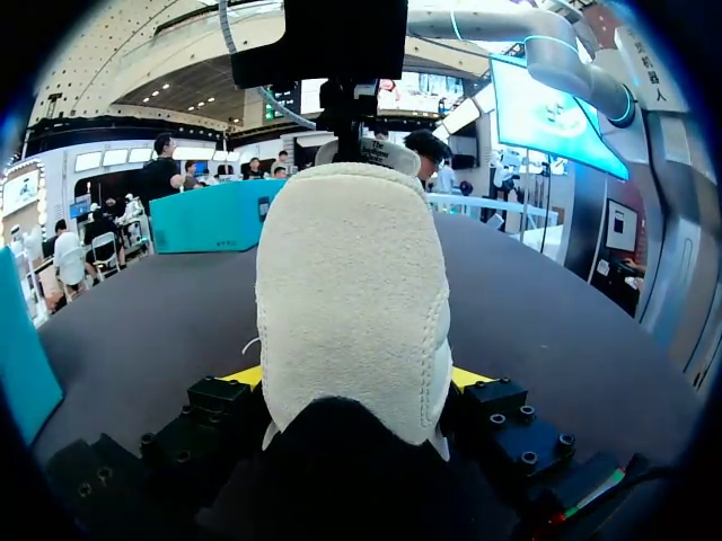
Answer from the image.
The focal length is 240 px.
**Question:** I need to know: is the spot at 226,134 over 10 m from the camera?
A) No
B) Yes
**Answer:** A)

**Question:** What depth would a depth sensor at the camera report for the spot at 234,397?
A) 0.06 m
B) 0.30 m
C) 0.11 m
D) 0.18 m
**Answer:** A)

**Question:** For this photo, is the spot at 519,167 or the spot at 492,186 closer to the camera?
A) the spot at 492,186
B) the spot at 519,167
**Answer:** B)

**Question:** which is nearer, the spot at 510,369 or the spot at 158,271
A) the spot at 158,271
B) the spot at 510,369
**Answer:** B)

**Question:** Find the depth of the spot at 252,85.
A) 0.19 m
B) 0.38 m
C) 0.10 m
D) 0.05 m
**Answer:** C)

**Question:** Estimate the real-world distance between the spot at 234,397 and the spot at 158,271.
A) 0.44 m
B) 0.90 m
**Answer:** A)

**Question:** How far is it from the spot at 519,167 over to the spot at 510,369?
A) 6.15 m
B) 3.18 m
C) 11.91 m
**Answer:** B)

